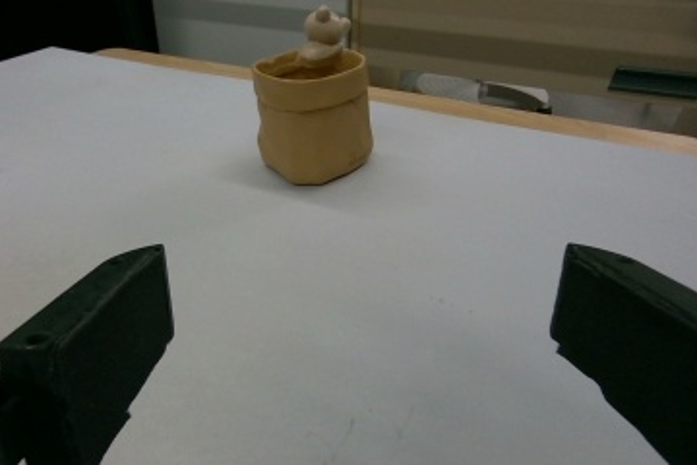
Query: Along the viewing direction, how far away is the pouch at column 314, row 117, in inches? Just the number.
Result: 10.4
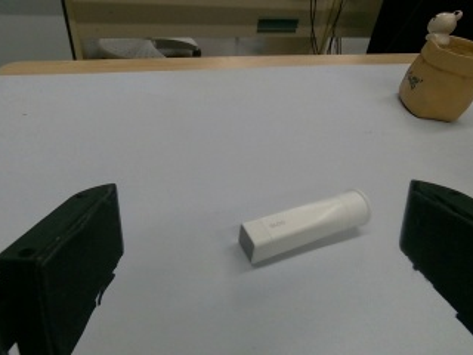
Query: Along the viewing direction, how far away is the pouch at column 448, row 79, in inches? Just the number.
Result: 13.4
